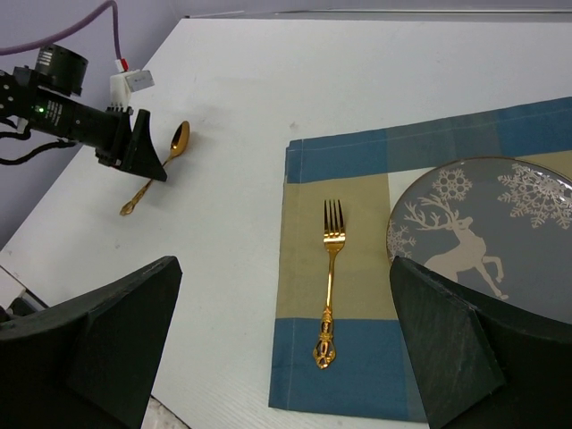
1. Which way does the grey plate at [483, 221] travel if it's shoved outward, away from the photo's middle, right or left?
right
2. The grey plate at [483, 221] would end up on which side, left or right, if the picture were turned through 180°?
left
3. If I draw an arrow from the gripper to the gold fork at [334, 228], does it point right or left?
right
